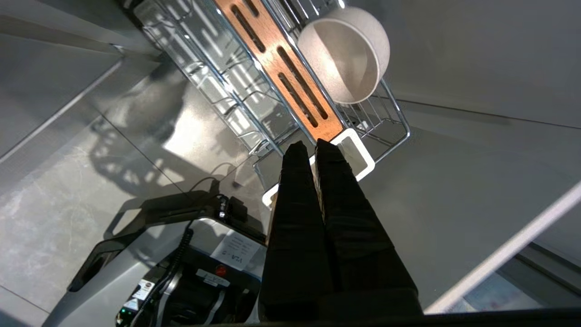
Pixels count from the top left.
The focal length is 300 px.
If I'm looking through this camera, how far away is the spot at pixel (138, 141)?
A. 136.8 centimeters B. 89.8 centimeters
B
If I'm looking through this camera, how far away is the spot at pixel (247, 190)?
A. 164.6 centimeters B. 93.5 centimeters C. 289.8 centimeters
B
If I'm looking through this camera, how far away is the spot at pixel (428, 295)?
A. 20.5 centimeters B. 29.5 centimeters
B
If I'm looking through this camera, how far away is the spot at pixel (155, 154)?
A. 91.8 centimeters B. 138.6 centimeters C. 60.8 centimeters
A
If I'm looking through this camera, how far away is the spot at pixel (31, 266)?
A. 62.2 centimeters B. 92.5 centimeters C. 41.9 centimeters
B
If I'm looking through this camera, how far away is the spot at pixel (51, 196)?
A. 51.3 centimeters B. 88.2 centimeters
B
